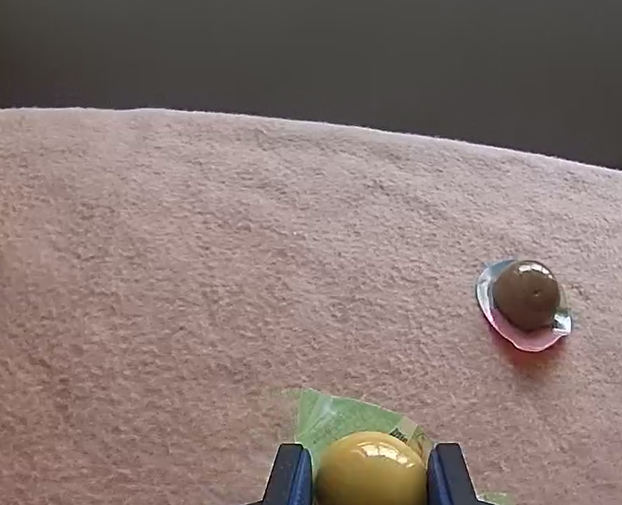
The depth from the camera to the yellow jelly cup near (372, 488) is 0.11 metres.
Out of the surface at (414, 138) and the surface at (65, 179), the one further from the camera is the surface at (414, 138).
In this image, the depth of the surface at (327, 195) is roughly 0.24 metres.
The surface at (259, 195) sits 0.23 metres from the camera.
